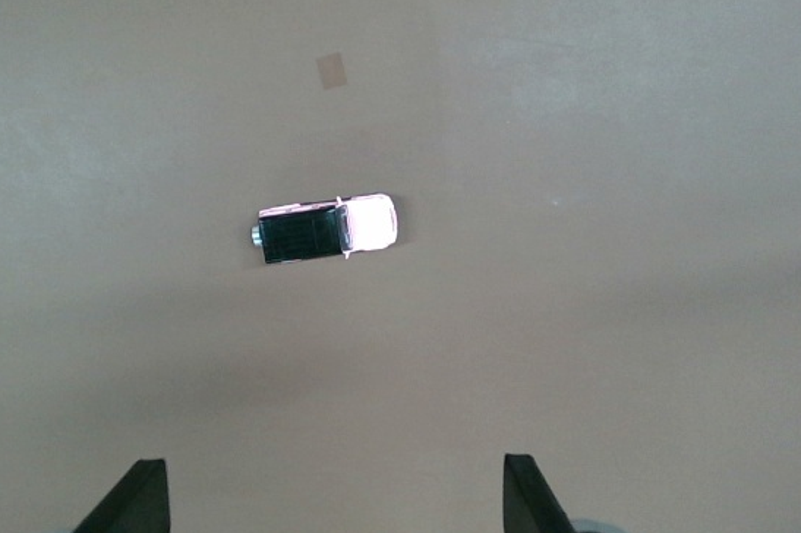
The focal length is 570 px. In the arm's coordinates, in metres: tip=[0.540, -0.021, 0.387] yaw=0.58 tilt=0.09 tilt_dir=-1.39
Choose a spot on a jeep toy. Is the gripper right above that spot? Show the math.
Jeep toy: pixel (327, 229)
Going straight down, the gripper lands at: (378, 251)
Gap right in the picture ~ -0.045 m
Gap up in the picture ~ 0.026 m
Picture right, in the arm's axes = (cos(yaw), sin(yaw)) = (cos(0.58), sin(0.58)) = (0.836, 0.548)
Picture up, in the arm's axes = (-sin(yaw), cos(yaw)) = (-0.548, 0.836)
Move = gap right * picture right + gap up * picture up = -0.045 * (0.836, 0.548) + 0.026 * (-0.548, 0.836) = (-0.052, -0.003) m
Target = tip + move = (0.540, -0.021) + (-0.052, -0.003) = (0.488, -0.024) m
Distance to move = sqrt((-0.052)**2 + (-0.003)**2) = 0.052 m
Lined up (within 0.02 m)? 0.052 >= 0.02, so no
